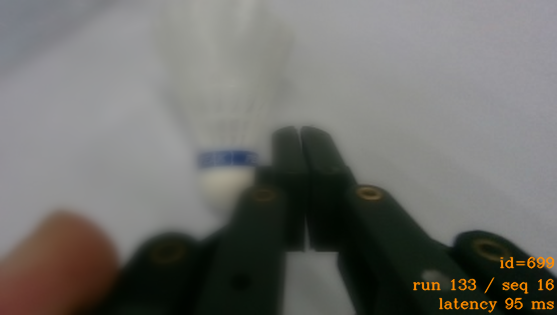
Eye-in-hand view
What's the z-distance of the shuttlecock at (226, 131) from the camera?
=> About 10.8 cm
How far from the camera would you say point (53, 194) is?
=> About 13.4 cm
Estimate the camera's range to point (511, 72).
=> About 15.5 cm
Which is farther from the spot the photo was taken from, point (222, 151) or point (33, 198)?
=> Point (33, 198)
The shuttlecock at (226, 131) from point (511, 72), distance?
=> About 15.9 cm
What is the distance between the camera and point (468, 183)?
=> About 13.1 cm
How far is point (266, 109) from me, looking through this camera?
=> About 12.4 cm
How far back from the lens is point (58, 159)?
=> About 14.2 cm
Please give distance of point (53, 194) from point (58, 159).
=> About 1.9 cm
